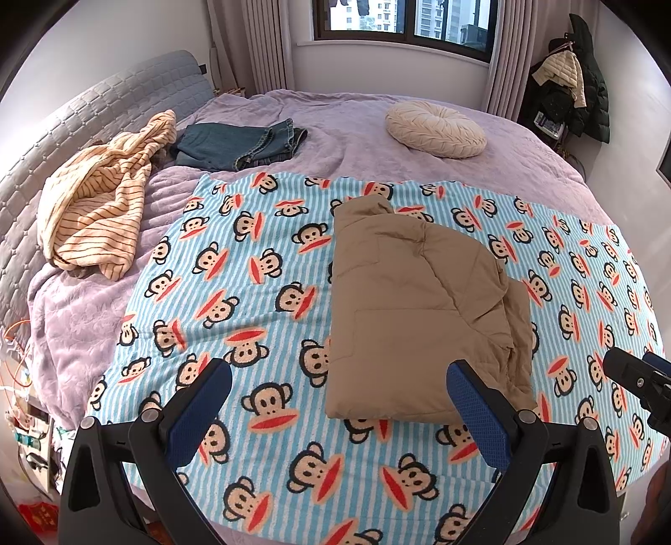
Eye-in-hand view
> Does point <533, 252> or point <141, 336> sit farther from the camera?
point <533, 252>
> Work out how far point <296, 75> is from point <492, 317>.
around 201.7 centimeters
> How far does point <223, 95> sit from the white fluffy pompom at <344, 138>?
not in this picture
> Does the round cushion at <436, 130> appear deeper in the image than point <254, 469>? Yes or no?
yes
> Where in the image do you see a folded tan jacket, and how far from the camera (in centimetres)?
<420, 310>, 30.4 centimeters
